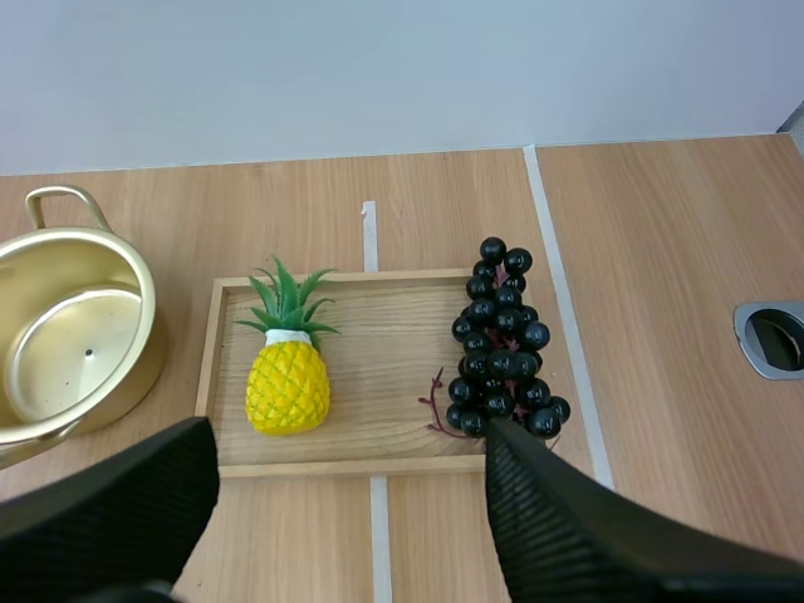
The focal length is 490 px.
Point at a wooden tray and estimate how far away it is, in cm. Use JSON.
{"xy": [395, 317], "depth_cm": 40.3}
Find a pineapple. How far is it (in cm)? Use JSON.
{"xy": [289, 383], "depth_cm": 32.0}
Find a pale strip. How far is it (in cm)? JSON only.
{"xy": [601, 467], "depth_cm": 35.6}
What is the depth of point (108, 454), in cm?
36.7
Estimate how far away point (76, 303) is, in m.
0.396
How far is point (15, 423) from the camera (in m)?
0.346
